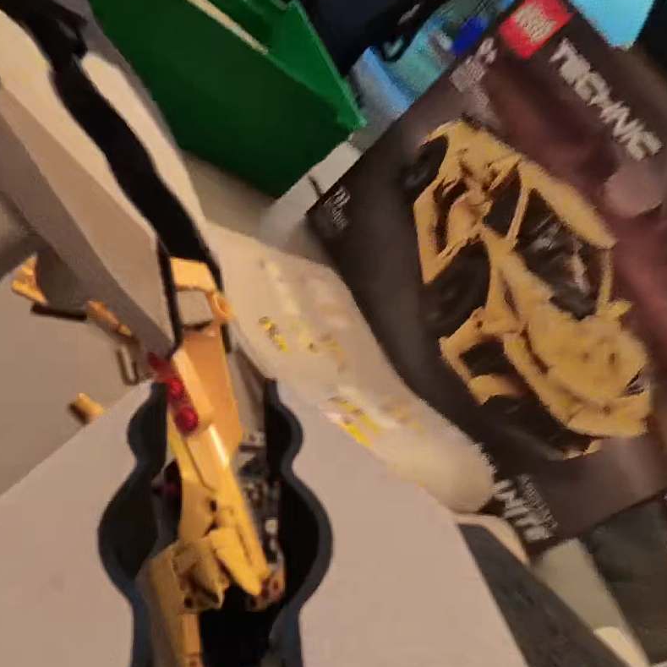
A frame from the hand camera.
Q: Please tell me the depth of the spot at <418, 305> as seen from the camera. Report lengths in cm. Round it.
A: 63cm
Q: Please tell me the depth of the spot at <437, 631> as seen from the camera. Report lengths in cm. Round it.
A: 8cm
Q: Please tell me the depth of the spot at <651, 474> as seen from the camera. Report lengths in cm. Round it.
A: 52cm
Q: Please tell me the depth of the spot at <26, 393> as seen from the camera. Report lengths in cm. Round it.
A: 30cm
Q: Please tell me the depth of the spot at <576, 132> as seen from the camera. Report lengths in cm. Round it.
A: 59cm
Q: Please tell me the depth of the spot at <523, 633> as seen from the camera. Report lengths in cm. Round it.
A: 8cm
